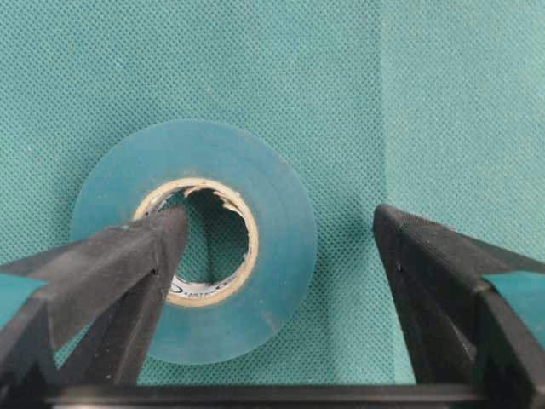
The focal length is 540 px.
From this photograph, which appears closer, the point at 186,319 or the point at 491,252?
the point at 491,252

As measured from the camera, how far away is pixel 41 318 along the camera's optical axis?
90 mm

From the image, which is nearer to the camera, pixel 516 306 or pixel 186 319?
pixel 516 306

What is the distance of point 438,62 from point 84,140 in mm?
108

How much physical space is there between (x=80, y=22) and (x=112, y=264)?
0.271 feet

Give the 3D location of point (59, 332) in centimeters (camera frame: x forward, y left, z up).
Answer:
(9.4, 3.6, -2.3)

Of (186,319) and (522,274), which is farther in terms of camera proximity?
(186,319)

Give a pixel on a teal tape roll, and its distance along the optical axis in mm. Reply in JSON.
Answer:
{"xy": [193, 242], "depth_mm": 163}

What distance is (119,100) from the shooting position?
0.16 metres

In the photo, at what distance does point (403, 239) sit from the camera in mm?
135

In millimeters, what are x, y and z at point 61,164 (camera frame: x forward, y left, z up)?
(163, 61, 11)

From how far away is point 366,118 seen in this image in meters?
0.16

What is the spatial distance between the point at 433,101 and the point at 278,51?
0.05 metres

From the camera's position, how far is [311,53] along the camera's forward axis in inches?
6.32

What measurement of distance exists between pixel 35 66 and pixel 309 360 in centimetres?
12.2

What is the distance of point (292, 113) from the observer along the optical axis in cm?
16.2

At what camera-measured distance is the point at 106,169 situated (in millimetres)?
147

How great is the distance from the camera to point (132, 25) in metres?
0.16
